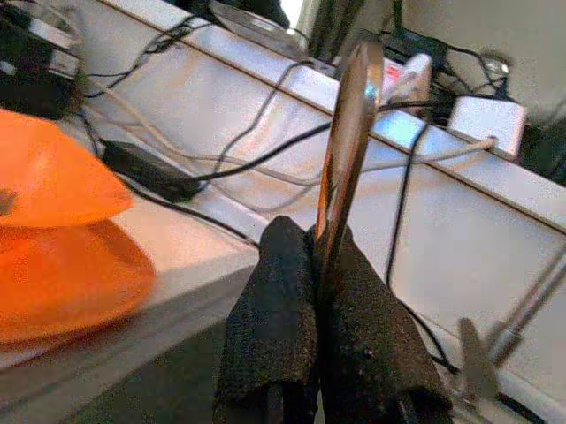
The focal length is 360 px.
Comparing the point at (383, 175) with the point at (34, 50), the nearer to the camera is the point at (383, 175).
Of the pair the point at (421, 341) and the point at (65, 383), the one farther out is the point at (65, 383).
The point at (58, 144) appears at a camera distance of 308 mm.
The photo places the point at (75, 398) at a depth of 176 mm.
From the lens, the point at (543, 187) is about 365 mm away.
